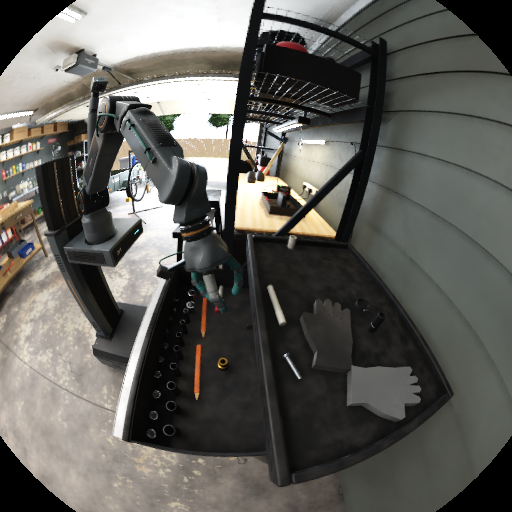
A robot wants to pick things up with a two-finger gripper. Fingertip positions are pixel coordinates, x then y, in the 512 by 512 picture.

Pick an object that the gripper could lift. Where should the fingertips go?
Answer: [[169, 414], [180, 401]]

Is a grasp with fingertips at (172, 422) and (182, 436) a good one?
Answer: Yes

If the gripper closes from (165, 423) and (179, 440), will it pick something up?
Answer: Yes

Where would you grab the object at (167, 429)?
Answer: [[171, 440], [175, 422]]

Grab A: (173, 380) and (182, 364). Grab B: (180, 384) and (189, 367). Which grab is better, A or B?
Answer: A

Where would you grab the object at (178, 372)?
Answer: [[169, 376], [184, 368]]

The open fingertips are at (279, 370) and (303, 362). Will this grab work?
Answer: Yes

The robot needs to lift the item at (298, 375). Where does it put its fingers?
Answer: [[280, 371], [301, 360]]

